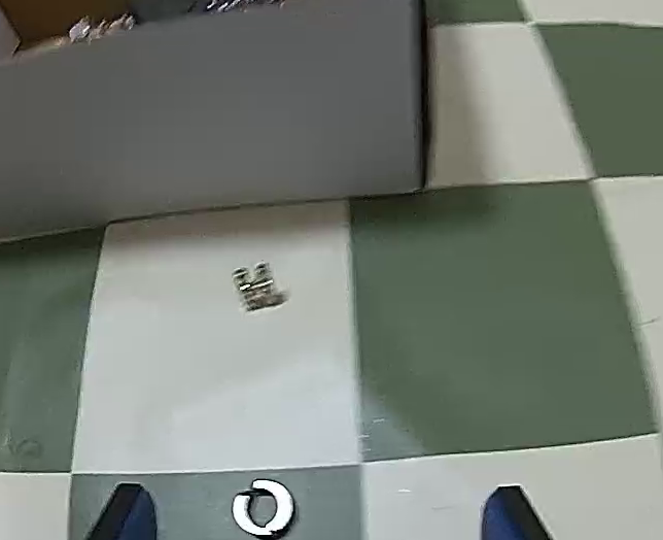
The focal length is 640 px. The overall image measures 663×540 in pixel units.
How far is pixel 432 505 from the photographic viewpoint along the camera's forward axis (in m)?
0.14

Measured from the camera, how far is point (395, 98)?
6.06 inches

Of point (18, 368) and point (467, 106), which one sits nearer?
point (18, 368)

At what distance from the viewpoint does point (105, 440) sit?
0.15m

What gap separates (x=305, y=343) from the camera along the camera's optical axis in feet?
0.54

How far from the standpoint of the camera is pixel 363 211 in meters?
0.18

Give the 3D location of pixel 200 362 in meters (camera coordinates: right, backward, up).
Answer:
(-0.035, -0.164, -0.024)

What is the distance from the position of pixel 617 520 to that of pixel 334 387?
0.08 metres

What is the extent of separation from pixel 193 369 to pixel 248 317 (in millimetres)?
20

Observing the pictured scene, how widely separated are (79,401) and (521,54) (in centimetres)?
18.6

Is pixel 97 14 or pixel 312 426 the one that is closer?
pixel 312 426

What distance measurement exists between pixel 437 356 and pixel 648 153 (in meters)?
0.10

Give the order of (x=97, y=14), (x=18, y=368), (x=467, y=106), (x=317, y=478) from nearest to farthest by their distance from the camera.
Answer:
1. (x=317, y=478)
2. (x=18, y=368)
3. (x=467, y=106)
4. (x=97, y=14)

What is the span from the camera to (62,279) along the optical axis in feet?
0.60

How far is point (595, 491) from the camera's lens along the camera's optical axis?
134mm

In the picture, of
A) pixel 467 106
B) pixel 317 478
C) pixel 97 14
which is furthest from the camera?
pixel 97 14

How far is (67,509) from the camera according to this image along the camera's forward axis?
0.14m

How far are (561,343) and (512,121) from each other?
7.9cm

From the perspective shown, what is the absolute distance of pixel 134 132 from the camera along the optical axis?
160 mm

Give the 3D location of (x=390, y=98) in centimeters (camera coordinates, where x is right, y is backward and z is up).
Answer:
(1.5, -15.4, 4.3)

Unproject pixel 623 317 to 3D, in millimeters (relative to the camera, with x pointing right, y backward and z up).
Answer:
(78, -157, -11)

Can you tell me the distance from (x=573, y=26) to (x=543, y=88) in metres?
0.04
